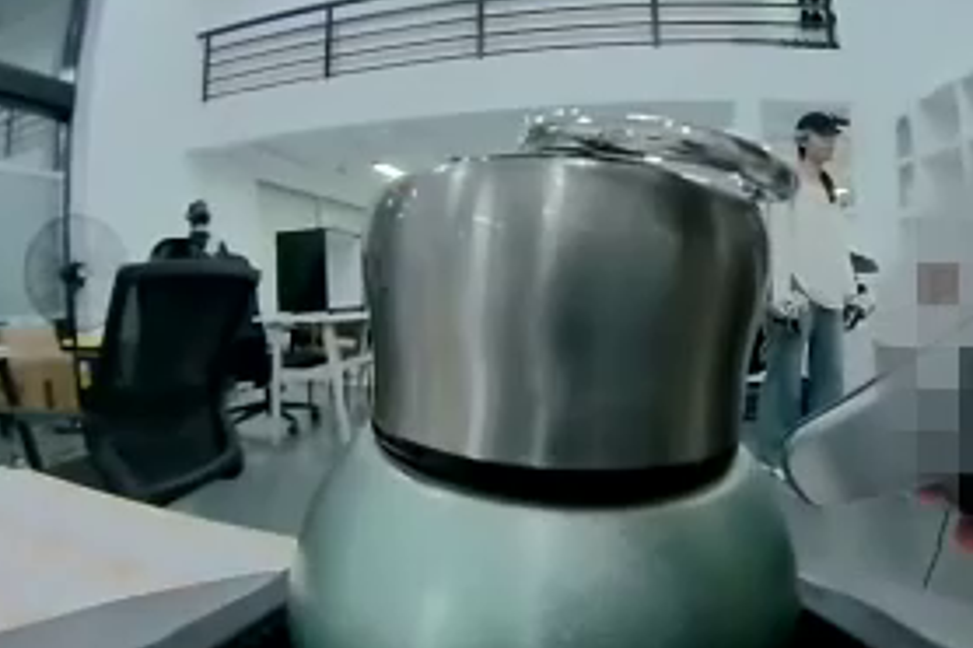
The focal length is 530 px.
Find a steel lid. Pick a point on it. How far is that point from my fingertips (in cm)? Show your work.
Where the fingertips would meet: at (565, 556), depth ≈ 11.0 cm
Steel lid: at (565, 299), depth ≈ 7.9 cm
Forward = object depth - fingertip depth = 7.9 - 11.0 = -3.1 cm
Right of the fingertips ≈ -0.3 cm
Down from the fingertips ≈ -5.6 cm
Straight-line distance = sqrt(forward^2 + right^2 + down^2) = sqrt((-3.1)^2 + (-0.3)^2 + (-5.6)^2) = 6.4 cm
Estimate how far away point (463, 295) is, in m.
0.082
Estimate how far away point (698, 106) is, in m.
3.974
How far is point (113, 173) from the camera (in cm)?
370.4
